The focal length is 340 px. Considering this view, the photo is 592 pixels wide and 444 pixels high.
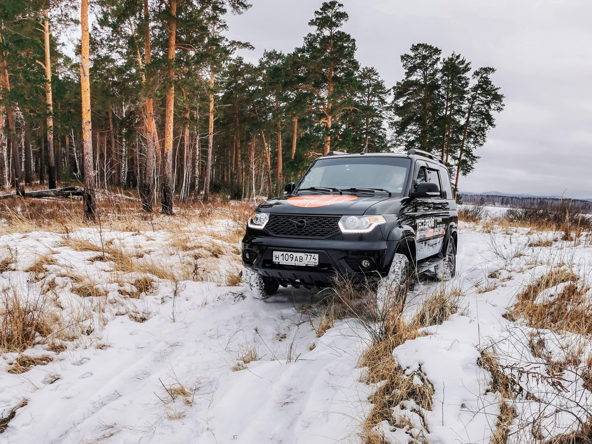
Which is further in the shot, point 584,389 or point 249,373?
point 249,373

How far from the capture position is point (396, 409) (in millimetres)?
2120

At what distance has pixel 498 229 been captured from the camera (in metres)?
12.0

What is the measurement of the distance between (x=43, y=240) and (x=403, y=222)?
6509 millimetres

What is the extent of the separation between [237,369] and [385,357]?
1319 mm

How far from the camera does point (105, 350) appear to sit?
3.56 metres

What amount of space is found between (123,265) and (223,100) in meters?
28.5

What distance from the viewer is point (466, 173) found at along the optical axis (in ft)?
90.4

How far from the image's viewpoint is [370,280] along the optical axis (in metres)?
3.47

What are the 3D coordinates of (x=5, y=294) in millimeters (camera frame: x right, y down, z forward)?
(-3308, 823, 4028)

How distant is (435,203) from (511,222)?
434 inches

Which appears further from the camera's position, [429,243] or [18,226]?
[18,226]

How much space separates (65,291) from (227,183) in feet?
122

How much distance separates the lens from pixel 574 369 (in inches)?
87.6

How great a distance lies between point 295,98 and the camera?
20.7 m

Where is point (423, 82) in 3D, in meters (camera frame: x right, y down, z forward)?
(9.40, -10.27, 24.31)

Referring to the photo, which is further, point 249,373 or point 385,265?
point 385,265

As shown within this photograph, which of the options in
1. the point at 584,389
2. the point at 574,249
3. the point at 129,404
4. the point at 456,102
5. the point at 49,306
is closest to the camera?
the point at 584,389

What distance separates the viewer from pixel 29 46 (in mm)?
19261

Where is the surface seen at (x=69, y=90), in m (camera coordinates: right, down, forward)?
(-18.75, -10.89, 28.75)

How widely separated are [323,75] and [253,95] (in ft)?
30.7

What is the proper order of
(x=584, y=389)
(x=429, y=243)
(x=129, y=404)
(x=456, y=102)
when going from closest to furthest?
1. (x=584, y=389)
2. (x=129, y=404)
3. (x=429, y=243)
4. (x=456, y=102)

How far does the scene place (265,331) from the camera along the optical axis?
3850 millimetres
